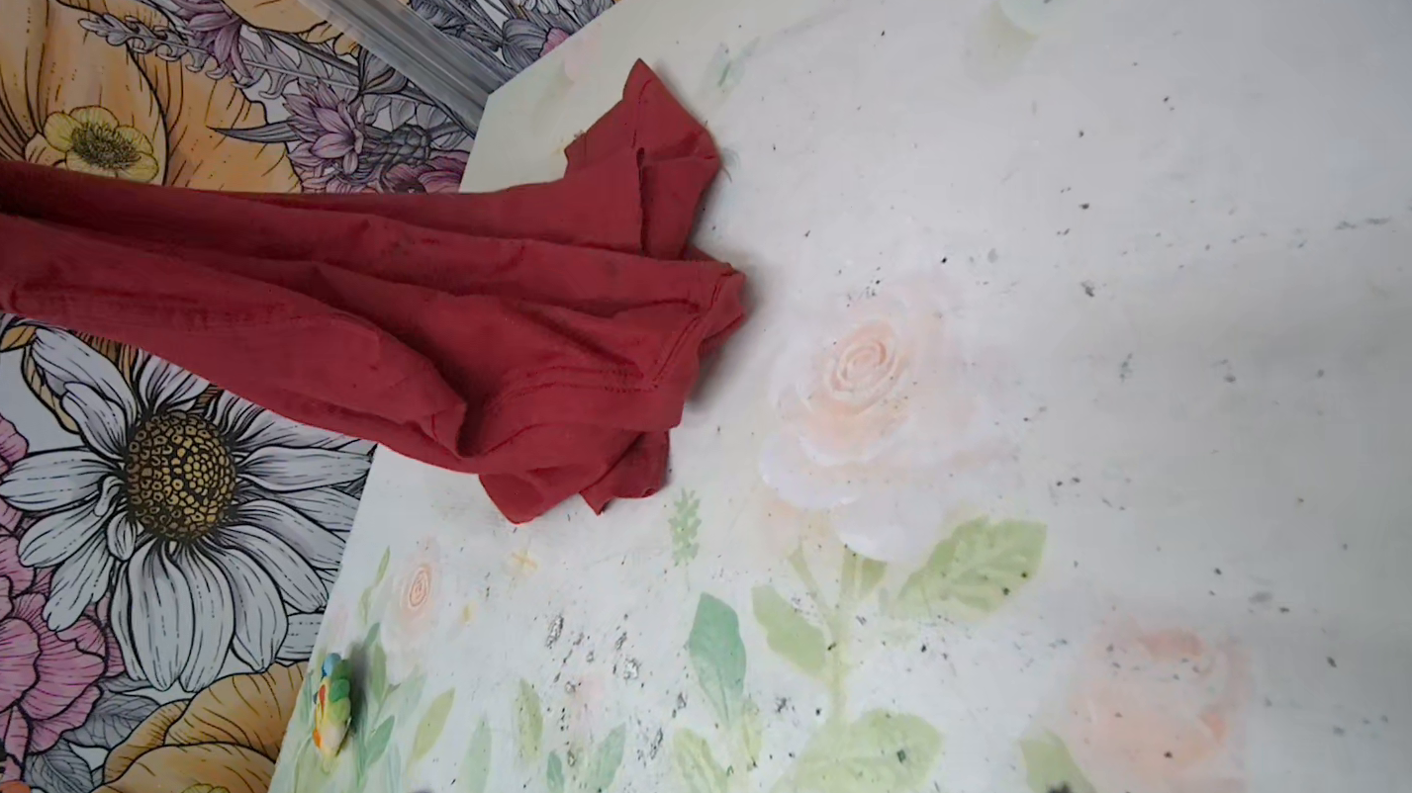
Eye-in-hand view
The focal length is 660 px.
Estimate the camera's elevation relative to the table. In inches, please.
The camera is at 8.6 inches.

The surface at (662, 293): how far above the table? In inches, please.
Its height is 1.0 inches.

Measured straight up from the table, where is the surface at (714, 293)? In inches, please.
It's 0.7 inches up.

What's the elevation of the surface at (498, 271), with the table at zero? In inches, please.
It's 3.1 inches up.

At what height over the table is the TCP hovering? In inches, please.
The drop is 5.5 inches.

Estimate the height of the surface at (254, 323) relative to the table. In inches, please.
Its height is 6.6 inches.

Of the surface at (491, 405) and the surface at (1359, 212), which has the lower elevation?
It's the surface at (1359, 212).

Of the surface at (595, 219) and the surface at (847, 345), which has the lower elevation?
The surface at (847, 345) is lower.

